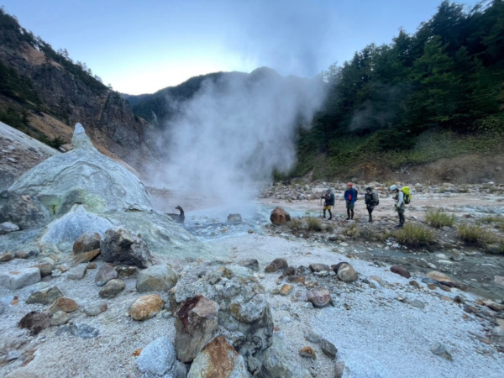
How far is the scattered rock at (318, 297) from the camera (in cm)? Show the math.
Edge pixels: (307, 298), (331, 298)
Actual size ~ 30.9 cm
Size in the image = 331 - 307 = 24 px
Focal length ~ 220 px
Distance from the camera = focal length * actual size / size in the image = 220 * 30.9 / 24 = 283.2 cm
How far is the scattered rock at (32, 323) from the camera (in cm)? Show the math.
Edge pixels: (18, 323), (49, 323)
Actual size ~ 26.3 cm
Size in the image = 49 - 18 = 31 px
Distance from the camera = focal length * actual size / size in the image = 220 * 26.3 / 31 = 186.6 cm
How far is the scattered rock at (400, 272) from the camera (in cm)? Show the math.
Edge pixels: (390, 267), (411, 276)
Actual size ~ 41.4 cm
Size in the image = sqrt((411 - 390)**2 + (276 - 267)**2) = 23 px
Distance from the camera = focal length * actual size / size in the image = 220 * 41.4 / 23 = 396.0 cm
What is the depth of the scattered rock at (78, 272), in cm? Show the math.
Edge pixels: (67, 272), (86, 272)
Actual size ~ 23.7 cm
Size in the image = 86 - 67 = 19 px
Distance from the camera = focal length * actual size / size in the image = 220 * 23.7 / 19 = 274.4 cm
